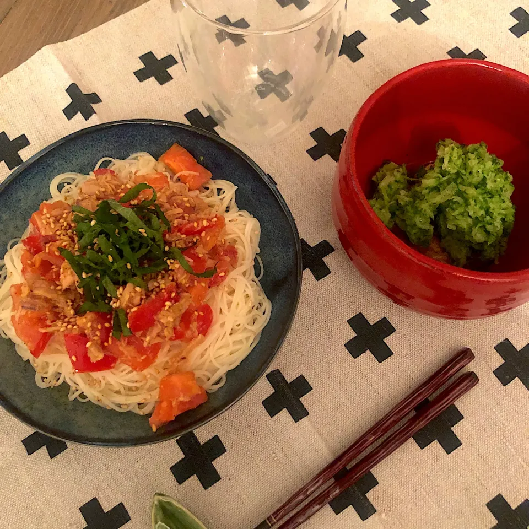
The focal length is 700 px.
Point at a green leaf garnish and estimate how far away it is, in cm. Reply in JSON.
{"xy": [120, 250], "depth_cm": 43.4}
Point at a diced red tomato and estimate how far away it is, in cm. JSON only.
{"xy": [176, 398], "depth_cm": 43.1}
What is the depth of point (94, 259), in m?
0.430
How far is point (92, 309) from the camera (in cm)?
43.2
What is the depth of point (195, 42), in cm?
44.3
